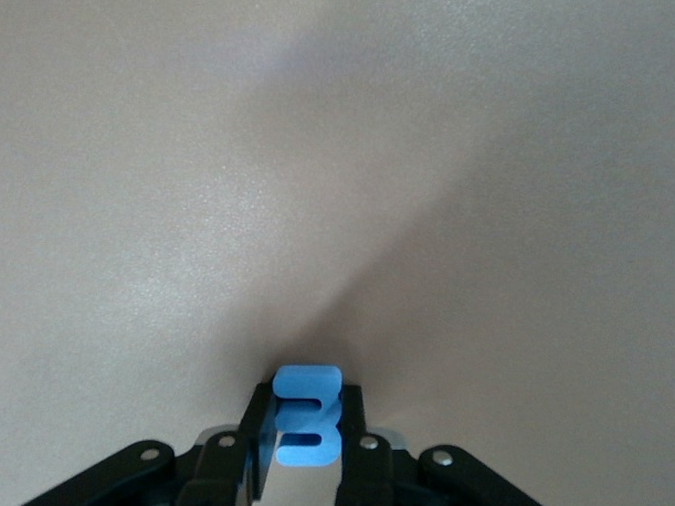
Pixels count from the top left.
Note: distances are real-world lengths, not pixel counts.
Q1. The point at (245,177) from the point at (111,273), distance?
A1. 6.0 cm

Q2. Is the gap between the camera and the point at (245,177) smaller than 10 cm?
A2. no

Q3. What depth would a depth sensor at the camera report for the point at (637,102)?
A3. 13.5 cm

